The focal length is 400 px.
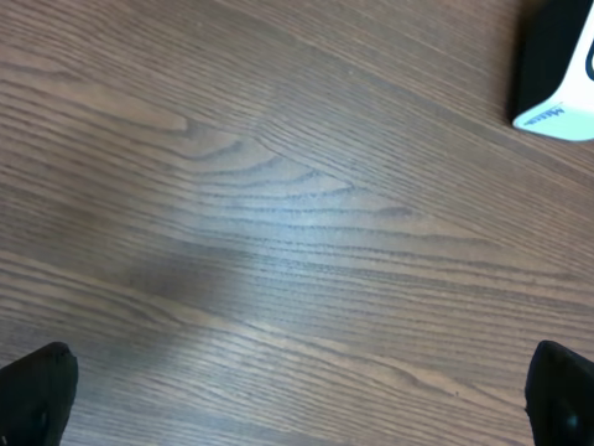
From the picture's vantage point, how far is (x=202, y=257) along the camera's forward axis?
28.2 cm

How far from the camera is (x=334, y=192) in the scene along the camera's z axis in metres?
0.309

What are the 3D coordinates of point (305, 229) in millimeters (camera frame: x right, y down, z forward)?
(6, 5, 303)

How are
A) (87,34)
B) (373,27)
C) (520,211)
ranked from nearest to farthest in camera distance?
(87,34) → (373,27) → (520,211)

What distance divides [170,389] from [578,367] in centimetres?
25.9

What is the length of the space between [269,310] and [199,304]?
0.050m

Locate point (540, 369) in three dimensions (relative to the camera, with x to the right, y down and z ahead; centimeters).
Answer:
(5.4, 3.2, 8.9)

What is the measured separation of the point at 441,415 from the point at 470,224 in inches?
6.34

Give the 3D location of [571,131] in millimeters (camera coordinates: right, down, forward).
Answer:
(236, -79, 348)

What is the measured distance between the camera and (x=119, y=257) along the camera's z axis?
26.7 centimetres

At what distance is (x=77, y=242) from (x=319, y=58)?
218mm

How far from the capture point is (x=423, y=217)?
330mm

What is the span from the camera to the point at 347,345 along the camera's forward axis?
0.311m

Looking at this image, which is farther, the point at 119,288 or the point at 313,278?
the point at 313,278

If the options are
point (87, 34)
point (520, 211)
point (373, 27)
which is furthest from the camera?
point (520, 211)

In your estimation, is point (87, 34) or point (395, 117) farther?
point (395, 117)

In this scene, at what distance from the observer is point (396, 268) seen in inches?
12.73

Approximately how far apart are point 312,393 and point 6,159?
0.867 ft

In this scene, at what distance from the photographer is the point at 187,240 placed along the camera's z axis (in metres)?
0.279

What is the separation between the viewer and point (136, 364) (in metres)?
0.269

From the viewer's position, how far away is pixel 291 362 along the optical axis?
29.9cm

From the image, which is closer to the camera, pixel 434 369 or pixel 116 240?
pixel 116 240

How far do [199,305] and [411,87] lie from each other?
0.780 feet
